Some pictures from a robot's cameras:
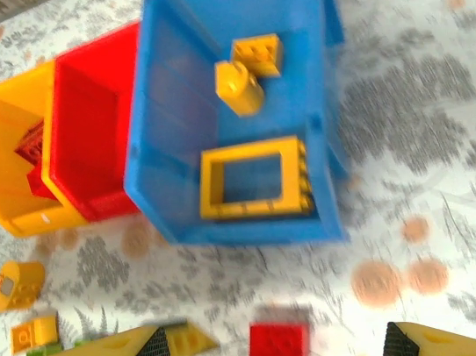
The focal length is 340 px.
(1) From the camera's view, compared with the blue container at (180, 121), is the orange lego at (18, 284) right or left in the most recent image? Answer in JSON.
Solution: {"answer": "left"}
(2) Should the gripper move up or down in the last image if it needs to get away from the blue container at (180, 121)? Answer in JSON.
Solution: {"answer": "down"}
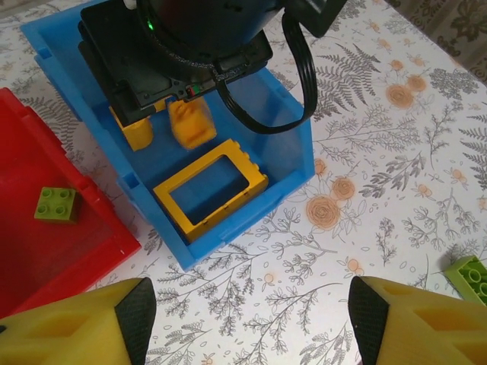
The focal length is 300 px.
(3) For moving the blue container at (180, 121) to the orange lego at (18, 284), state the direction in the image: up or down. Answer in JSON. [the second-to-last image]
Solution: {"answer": "down"}
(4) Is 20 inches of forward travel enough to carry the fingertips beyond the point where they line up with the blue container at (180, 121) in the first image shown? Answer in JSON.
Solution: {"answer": true}
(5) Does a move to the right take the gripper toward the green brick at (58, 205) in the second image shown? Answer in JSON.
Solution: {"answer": false}
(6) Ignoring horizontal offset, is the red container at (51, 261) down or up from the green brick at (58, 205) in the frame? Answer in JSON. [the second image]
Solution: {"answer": "down"}
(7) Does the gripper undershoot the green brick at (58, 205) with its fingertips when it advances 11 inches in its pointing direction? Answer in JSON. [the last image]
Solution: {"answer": false}
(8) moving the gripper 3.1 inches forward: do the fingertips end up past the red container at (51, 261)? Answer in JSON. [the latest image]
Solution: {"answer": false}
